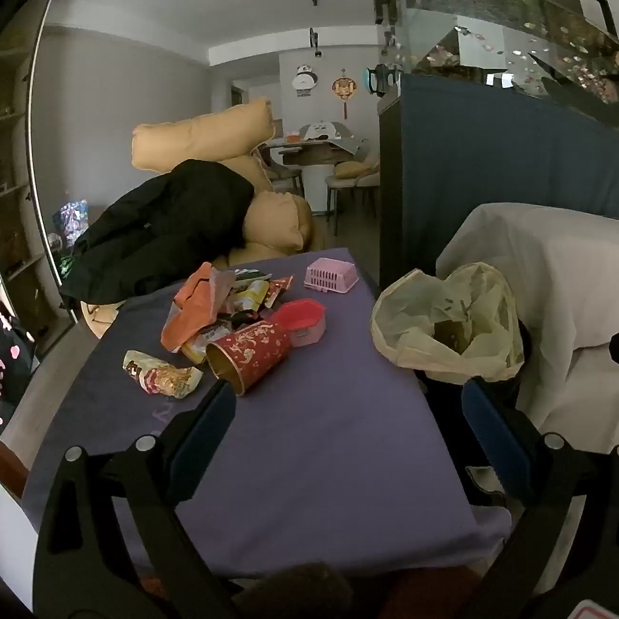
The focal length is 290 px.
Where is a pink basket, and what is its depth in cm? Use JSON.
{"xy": [329, 273], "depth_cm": 46.5}
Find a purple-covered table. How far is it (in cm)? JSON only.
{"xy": [313, 428], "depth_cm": 25.7}
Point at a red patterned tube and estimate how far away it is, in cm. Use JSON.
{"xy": [251, 352], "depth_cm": 28.5}
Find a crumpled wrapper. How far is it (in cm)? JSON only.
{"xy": [160, 376], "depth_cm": 29.0}
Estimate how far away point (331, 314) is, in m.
0.42
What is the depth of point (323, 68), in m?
3.27
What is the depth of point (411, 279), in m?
0.41
